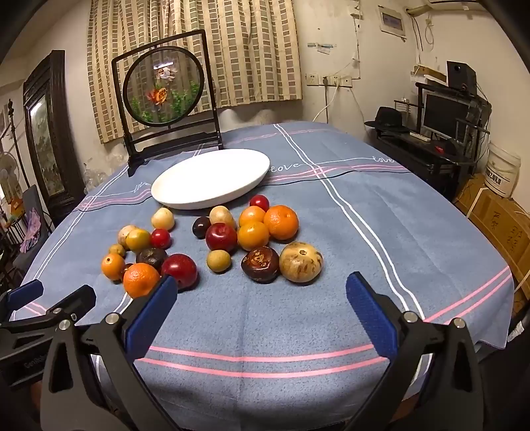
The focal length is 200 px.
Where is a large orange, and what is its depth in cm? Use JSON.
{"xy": [280, 220], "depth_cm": 24.9}
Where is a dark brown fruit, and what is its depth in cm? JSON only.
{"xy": [260, 264], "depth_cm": 20.9}
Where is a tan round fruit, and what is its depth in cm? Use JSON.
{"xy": [300, 261], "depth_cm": 19.1}
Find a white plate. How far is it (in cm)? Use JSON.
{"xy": [212, 178], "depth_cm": 43.8}
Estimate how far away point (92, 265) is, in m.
0.247
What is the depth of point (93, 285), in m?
0.210
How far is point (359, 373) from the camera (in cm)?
10.8
